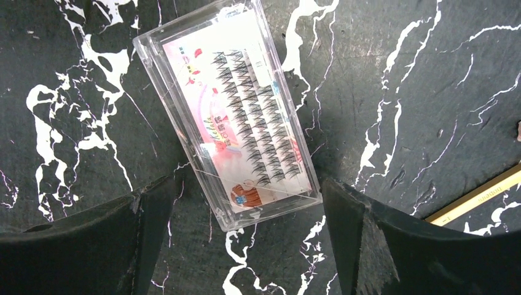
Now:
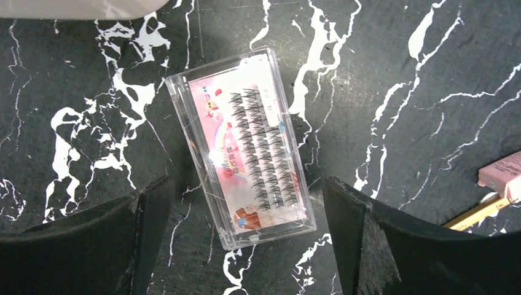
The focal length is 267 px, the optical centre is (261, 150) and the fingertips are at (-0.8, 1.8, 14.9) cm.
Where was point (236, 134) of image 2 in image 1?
[224, 101]
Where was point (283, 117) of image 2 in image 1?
[276, 75]
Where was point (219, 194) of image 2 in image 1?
[211, 171]
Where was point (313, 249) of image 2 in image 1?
[321, 223]
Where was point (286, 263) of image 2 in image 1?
[293, 240]
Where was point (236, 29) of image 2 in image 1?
out of view
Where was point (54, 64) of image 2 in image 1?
[17, 37]
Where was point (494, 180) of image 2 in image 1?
out of view
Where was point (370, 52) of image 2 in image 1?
out of view
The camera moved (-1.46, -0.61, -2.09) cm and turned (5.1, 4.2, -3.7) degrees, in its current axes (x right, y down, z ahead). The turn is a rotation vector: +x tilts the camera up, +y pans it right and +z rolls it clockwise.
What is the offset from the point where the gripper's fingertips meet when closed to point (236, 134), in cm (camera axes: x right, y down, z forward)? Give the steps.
Match in image 1: (224, 101)
Lens distortion: small
With the camera's turn undone = (224, 101) rotated by (-5.1, -4.2, 3.7) degrees = (207, 122)
Disparity in x = 207 − 236 = -29 px
Pixels from centre = 207 − 261 = -54 px
Depth = (focal length × move right − pixels from centre × move ahead) / disparity = (267 × (-1.46) − (-54) × (-2.09)) / (-29) = (-389.82 − 112.86) / (-29) = -502.68 / (-29) = 17.3 cm
Right of the camera = (x − centre x) × depth / focal length = (236 − 261) × 17.3 / 267 = -1.6 cm
Down from the camera = (y − centre y) × depth / focal length = (134 − 150) × 17.3 / 267 = -1.0 cm
Offset = (right, down, depth) − fingertips = (-1.6, -1.0, 17.3) − (-0.8, 1.8, 14.9) = (-0.8, -2.8, 2.4) cm
Would the fingertips close on that exact spot? no
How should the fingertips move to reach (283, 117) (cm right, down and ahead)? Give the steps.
Match in image 1: (276, 75)
Lens distortion: small
With the camera's turn undone = (276, 75) rotated by (-5.1, -4.2, 3.7) degrees = (260, 101)
Disparity in x = 260 − 283 = -23 px
Pixels from centre = 260 − 261 = -1 px
Depth = (focal length × move right − pixels from centre × move ahead) / disparity = (267 × (-1.46) − (-1) × (-2.09)) / (-23) = (-389.82 − 2.09) / (-23) = -391.91 / (-23) = 17.0 cm
Right of the camera = (x − centre x) × depth / focal length = (283 − 261) × 17.0 / 267 = 1.4 cm
Down from the camera = (y − centre y) × depth / focal length = (117 − 150) × 17.0 / 267 = -2.1 cm
Offset = (right, down, depth) − fingertips = (1.4, -2.1, 17.0) − (-0.8, 1.8, 14.9) = (2.2, -3.9, 2.1) cm
Would the fingertips close on that exact spot? no
